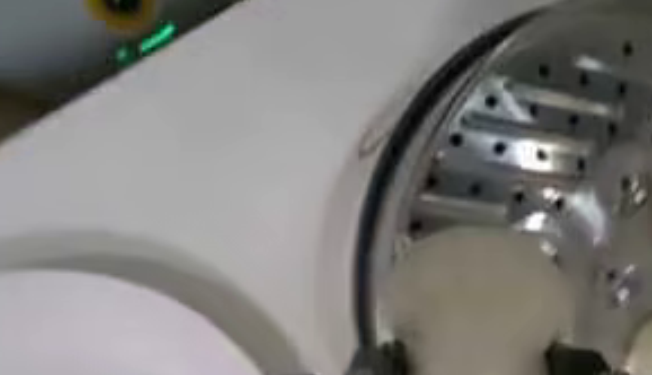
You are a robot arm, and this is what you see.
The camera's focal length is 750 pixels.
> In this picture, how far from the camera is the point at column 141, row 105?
50 cm.
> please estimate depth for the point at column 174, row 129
50 cm, roughly.
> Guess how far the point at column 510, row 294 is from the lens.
23 cm.
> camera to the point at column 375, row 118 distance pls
53 cm from the camera.
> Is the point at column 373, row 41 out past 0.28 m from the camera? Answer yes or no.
Yes.
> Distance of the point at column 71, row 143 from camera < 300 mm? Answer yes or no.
No.
